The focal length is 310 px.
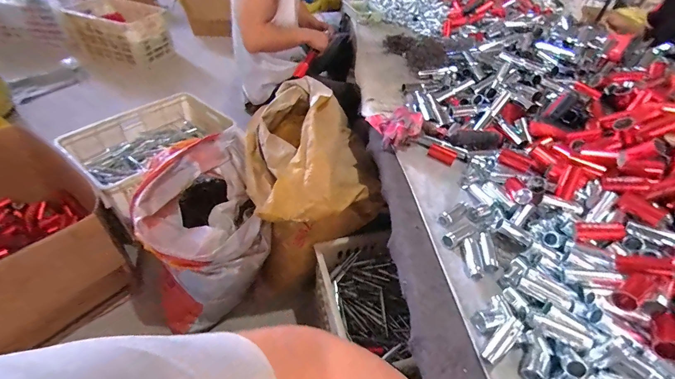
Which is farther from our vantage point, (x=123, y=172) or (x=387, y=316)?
(x=123, y=172)

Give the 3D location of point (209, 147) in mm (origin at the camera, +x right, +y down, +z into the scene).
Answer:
(-401, -130, 984)

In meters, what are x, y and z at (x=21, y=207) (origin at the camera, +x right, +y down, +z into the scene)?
(-1.115, 0.062, 1.108)

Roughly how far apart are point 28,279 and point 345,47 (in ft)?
5.003

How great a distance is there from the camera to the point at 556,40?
0.927 metres

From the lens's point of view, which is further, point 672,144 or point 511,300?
point 672,144

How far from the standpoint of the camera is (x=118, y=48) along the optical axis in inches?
78.86

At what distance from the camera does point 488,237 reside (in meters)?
0.580

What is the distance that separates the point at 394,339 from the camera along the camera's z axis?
847 millimetres

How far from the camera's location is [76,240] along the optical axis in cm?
74.3

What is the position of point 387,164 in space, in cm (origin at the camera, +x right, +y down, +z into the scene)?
(11.6, -5.7, 72.8)

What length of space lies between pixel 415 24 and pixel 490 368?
146.4 cm

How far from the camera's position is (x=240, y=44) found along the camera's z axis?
1221 mm

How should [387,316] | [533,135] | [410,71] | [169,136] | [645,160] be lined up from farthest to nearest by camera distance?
[169,136], [410,71], [387,316], [533,135], [645,160]

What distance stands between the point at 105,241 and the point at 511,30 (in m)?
1.503

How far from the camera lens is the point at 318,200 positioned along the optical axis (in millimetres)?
731

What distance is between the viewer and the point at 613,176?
1.880 feet

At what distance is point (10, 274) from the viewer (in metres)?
0.700

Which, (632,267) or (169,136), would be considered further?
(169,136)

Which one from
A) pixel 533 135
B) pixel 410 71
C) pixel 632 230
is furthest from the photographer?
pixel 410 71

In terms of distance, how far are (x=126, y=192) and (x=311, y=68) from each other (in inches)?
41.52

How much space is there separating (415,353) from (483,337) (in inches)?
3.91

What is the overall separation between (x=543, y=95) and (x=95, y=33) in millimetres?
2437
